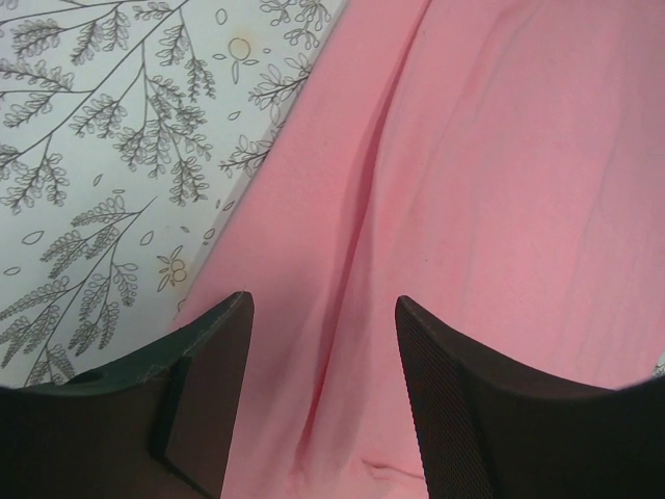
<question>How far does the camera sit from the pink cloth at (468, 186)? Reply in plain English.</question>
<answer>Close to 22 cm.</answer>
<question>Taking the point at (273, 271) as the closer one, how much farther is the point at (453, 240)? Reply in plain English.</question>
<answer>Around 4 cm, I think.</answer>
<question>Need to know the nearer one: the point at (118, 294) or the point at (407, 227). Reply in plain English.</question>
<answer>That's the point at (118, 294).</answer>
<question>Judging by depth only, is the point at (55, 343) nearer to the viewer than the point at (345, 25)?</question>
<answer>Yes</answer>
